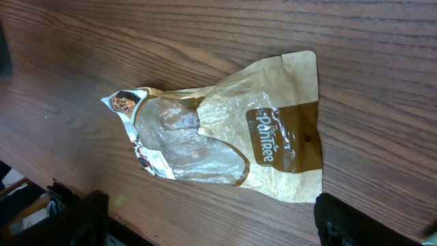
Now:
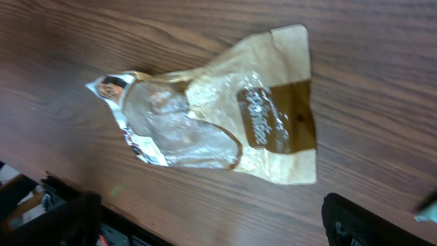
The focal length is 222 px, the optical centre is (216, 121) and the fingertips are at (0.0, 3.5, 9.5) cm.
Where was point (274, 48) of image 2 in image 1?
[284, 71]
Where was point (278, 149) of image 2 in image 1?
[285, 167]
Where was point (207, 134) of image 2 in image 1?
[215, 150]
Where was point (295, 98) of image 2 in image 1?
[303, 119]
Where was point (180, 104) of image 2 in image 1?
[191, 121]
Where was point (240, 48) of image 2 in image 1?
[251, 70]
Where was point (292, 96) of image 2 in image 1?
[300, 117]
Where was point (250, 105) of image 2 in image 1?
[259, 125]
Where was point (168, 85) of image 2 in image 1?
[179, 102]
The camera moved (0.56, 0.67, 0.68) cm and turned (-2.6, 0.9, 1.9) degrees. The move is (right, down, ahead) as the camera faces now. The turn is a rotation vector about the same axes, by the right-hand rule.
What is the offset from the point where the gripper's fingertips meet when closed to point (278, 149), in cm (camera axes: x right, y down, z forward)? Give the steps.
In image 1: (285, 167)
Lens distortion: small
With the camera's turn undone = (285, 167) rotated by (2.6, -0.9, -1.9) degrees = (282, 154)
Shift in y = 154 - 149 = 5 px, too small to triangulate
Depth by eye ≈ 21.3 cm
Right of the camera = (x - centre x) * depth / focal length = (278 - 216) * 21.3 / 222 = 5.9 cm
Down from the camera = (y - centre y) * depth / focal length = (149 - 121) * 21.3 / 222 = 2.7 cm
Offset = (right, down, depth) - fingertips = (5.9, 2.7, 21.3) - (0.0, 3.5, 9.5) = (5.9, -0.8, 11.8) cm
Between the fingers? no
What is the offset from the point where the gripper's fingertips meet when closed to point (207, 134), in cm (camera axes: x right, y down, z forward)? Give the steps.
In image 1: (215, 150)
Lens distortion: small
With the camera's turn undone = (215, 150) rotated by (2.6, -0.9, -1.9) degrees = (212, 140)
Shift in y = 140 - 134 = 6 px, too small to triangulate
Depth by eye ≈ 22.1 cm
Right of the camera = (x - centre x) * depth / focal length = (207 - 216) * 22.1 / 222 = -0.9 cm
Down from the camera = (y - centre y) * depth / focal length = (134 - 121) * 22.1 / 222 = 1.3 cm
Offset = (right, down, depth) - fingertips = (-0.9, 1.3, 22.1) - (0.0, 3.5, 9.5) = (-0.9, -2.2, 12.6) cm
Between the fingers? no
